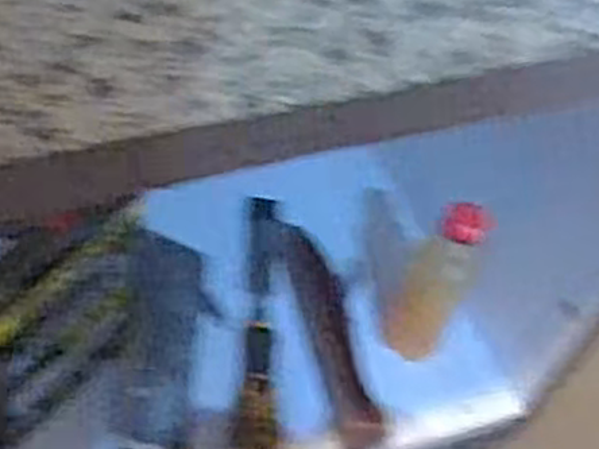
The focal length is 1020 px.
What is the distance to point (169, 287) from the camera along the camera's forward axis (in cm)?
84.1

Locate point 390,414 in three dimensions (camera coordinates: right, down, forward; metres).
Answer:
(0.071, 0.152, 0.858)

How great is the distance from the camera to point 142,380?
0.811m

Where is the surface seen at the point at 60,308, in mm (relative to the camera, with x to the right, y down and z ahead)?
(-165, 57, 695)

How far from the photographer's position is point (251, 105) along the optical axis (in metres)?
0.379

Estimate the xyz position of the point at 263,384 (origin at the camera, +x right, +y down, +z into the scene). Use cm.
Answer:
(-3.1, 13.0, 85.2)

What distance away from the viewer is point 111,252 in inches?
28.40

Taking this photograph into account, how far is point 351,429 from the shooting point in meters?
0.863

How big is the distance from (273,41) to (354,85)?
50 mm

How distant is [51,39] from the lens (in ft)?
1.013

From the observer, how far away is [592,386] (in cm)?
84.1

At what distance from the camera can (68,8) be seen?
0.301 metres

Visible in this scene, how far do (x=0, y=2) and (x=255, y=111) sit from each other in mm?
118

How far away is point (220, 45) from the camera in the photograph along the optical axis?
343mm

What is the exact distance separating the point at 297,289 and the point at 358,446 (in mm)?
158

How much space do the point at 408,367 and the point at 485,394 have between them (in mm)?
66
